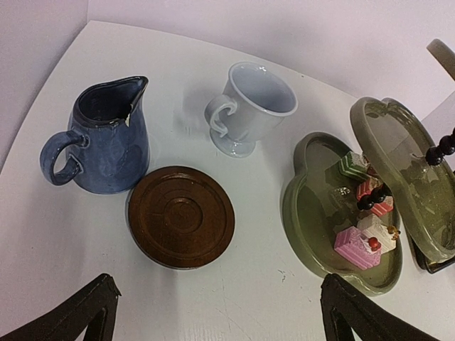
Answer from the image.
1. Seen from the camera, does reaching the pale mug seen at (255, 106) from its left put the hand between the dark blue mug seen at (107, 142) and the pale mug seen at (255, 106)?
yes
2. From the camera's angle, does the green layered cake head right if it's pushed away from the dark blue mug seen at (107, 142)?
yes
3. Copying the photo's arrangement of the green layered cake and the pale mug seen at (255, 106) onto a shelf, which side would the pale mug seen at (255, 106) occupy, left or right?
left
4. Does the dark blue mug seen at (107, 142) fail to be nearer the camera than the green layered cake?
no
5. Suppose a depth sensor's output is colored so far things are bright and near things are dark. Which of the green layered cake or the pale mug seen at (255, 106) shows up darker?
the pale mug
